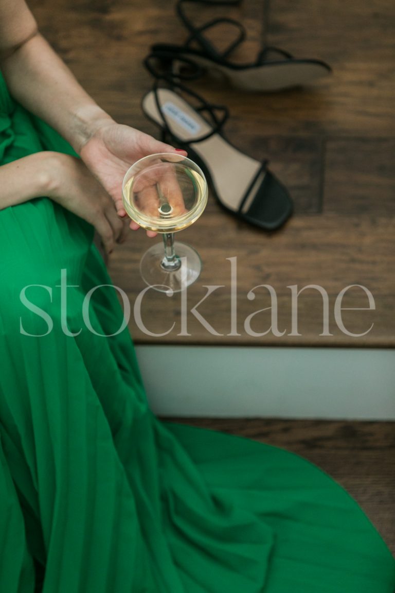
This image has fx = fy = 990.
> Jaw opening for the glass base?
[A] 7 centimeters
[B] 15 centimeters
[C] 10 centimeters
A
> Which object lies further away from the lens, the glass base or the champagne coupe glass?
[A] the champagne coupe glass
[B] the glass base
B
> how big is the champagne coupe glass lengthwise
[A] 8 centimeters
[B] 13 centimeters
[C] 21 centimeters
B
